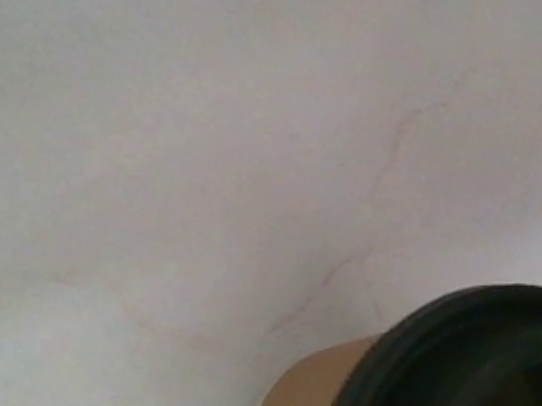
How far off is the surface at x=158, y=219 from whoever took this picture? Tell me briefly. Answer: I'd estimate 22.1 centimetres.
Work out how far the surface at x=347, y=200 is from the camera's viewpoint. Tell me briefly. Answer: 24.2 centimetres from the camera.
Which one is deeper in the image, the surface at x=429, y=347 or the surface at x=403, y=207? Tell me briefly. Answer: That would be the surface at x=403, y=207.
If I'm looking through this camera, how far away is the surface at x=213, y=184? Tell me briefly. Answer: About 22.8 centimetres from the camera.
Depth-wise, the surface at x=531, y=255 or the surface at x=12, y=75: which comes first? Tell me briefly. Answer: The surface at x=12, y=75 is in front.
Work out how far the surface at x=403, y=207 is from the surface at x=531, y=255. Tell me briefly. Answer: Somewhere around 5.4 centimetres.
